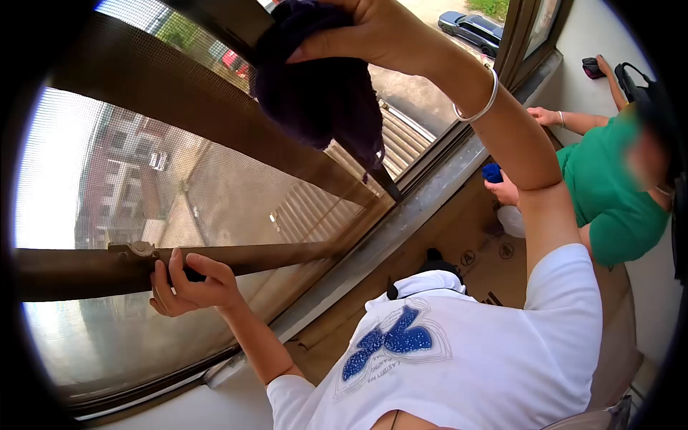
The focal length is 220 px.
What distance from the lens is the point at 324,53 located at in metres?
0.103

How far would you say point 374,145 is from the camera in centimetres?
14.6

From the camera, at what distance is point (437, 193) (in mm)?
733

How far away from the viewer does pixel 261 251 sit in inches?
14.01

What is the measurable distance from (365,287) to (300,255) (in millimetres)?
1111

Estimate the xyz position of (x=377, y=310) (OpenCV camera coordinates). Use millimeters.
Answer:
(53, 178, 456)

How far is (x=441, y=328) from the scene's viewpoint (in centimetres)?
24.0

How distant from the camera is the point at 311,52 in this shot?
10.0 centimetres

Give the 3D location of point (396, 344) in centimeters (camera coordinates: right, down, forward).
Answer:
(5.7, 15.5, 26.3)

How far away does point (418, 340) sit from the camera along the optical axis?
0.805 ft

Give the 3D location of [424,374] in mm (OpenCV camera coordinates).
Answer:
(76, 155, 189)

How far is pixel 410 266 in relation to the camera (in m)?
1.404

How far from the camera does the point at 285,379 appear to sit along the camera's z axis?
0.309 metres

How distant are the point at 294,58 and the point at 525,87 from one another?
1.031 meters

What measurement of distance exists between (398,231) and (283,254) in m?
0.464
